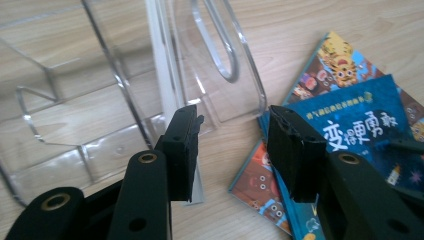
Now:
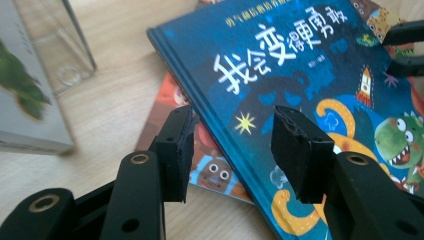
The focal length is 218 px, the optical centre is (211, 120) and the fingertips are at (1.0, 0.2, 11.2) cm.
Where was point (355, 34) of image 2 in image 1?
[398, 137]
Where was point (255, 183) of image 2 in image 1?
[296, 224]
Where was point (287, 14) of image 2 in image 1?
[351, 114]
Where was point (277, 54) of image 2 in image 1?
[334, 144]
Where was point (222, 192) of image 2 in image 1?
[275, 223]
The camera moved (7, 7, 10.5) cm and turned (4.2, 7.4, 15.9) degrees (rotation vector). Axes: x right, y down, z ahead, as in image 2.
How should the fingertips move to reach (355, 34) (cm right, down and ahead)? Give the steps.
Same point in image 1: (398, 137)
Lens distortion: small
Corrected for the turn = (398, 137) rotated by (-4.2, -7.4, -15.9) degrees = (354, 107)
Parallax in y = 107 - 34 = 73 px
Pixels from centre = 107 - 120 = -13 px
Depth = (focal length · move down - pixels from centre · move ahead) / parallax = (218 · 7 - (-13) · 10.5) / 73 = (1526 - (-136.5)) / 73 = 1662.5 / 73 = 22.8 cm
Right of the camera ≈ 15.2 cm
Down from the camera ≈ -9.1 cm
Offset = (right, down, depth) - fingertips = (15.2, -9.1, 22.8) - (1.0, 0.2, 11.2) = (14.2, -9.3, 11.6) cm
Between the fingers? no
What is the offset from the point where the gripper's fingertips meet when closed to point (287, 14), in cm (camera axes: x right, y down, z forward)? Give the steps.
Same point in image 1: (351, 114)
Lens distortion: small
Corrected for the turn = (351, 114) rotated by (-4.2, -7.4, -15.9) degrees = (310, 98)
Parallax in y = 98 - 14 = 84 px
Pixels from centre = 98 - 120 = -22 px
Depth = (focal length · move down - pixels from centre · move ahead) / parallax = (218 · 7 - (-22) · 10.5) / 84 = (1526 - (-231)) / 84 = 1757 / 84 = 20.9 cm
Right of the camera = (x - centre x) · depth / focal length = (287 - 211) · 20.9 / 218 = 7.3 cm
Down from the camera = (y - centre y) · depth / focal length = (14 - 120) · 20.9 / 218 = -10.2 cm
Offset = (right, down, depth) - fingertips = (7.3, -10.2, 20.9) - (1.0, 0.2, 11.2) = (6.3, -10.4, 9.7) cm
Between the fingers? no
